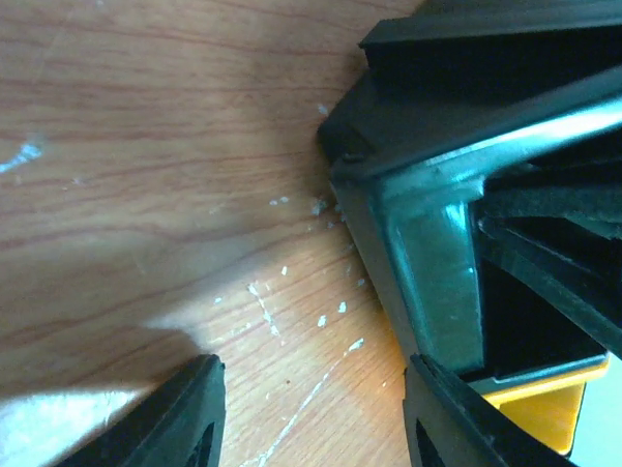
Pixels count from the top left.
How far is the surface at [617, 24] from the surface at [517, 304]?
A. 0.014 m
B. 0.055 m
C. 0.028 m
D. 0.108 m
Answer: D. 0.108 m
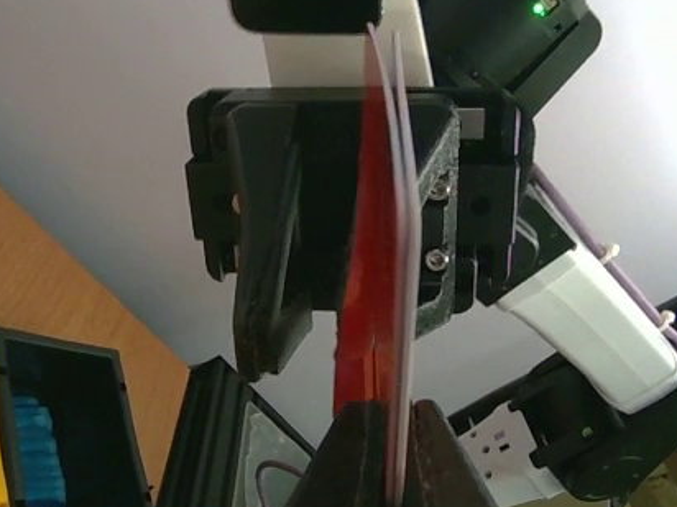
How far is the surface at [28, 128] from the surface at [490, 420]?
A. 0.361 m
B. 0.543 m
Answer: B. 0.543 m
